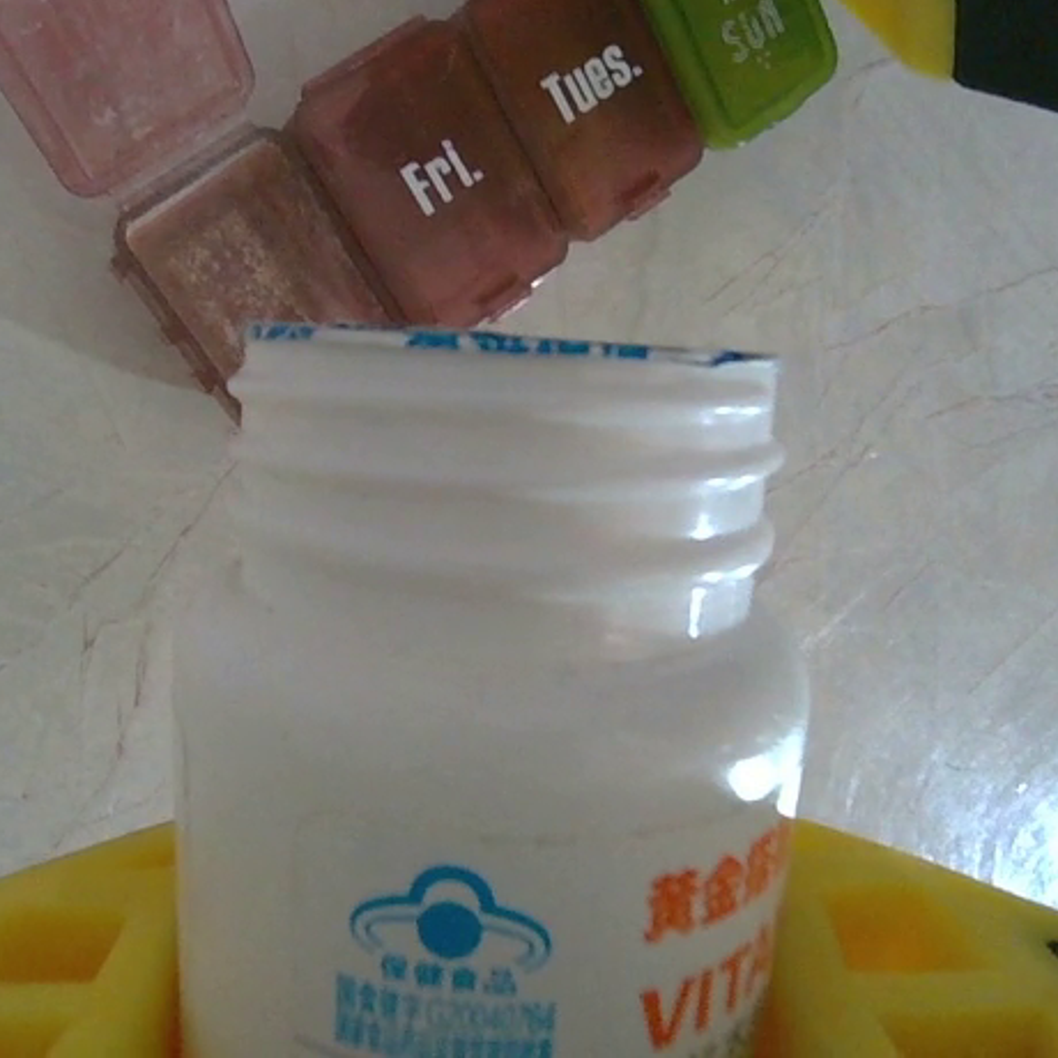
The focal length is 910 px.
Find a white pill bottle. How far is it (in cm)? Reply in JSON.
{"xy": [493, 700], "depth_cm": 5.2}
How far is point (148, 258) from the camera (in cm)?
11.5
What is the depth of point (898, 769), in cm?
21.3
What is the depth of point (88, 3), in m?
0.099
